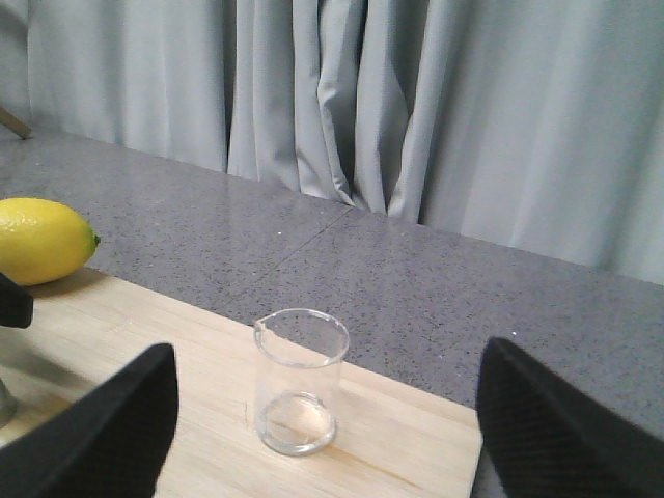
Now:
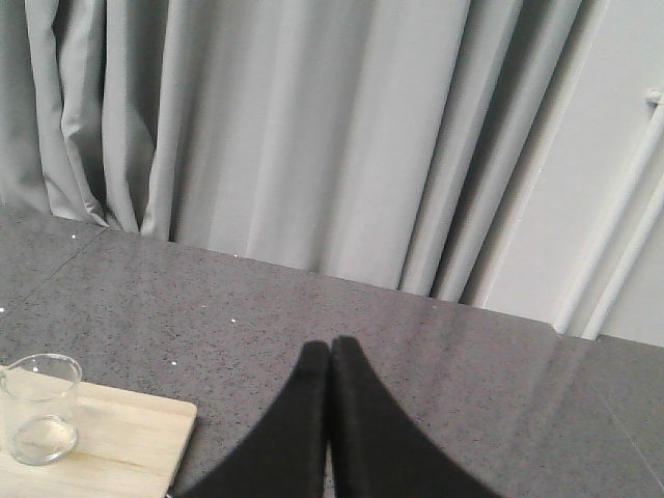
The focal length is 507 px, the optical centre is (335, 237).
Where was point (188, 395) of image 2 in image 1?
[464, 401]
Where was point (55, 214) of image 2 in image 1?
[304, 192]
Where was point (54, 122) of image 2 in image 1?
[311, 89]
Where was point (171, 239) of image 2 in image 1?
[420, 222]
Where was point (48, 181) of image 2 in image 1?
[299, 157]
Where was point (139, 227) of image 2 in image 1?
[386, 207]
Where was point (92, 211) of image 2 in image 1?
[340, 188]
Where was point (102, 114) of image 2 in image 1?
[358, 76]
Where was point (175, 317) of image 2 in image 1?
[435, 303]
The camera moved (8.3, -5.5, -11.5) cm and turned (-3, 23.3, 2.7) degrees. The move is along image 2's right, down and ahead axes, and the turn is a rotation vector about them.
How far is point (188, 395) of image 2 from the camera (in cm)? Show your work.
In image 1: (464, 401)
Lens distortion: small
Corrected for the turn = (464, 401) rotated by (3, -23.3, -2.7) degrees = (261, 368)
Shift in x = 261 - 188 = 73 px
Pixels from centre = 261 - 335 = -74 px
Depth = (focal length * move right - pixels from centre * move ahead) / shift = (507 * 8.3 - (-74) * (-11.5)) / 73 = (4208.1 - 851) / 73 = 3357.1 / 73 = 46.0 cm
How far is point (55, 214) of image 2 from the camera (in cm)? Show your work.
In image 1: (304, 192)
Lens distortion: small
Corrected for the turn = (304, 192) rotated by (3, -23.3, -2.7) degrees = (75, 165)
Shift in y = 165 - 214 = -49 px
Pixels from centre = 165 - 237 = -72 px
Depth = (focal length * move down - pixels from centre * move ahead) / shift = (507 * (-5.5) - (-72) * (-11.5)) / (-49) = (-2788.5 - 828) / (-49) = -3616.5 / (-49) = 73.8 cm
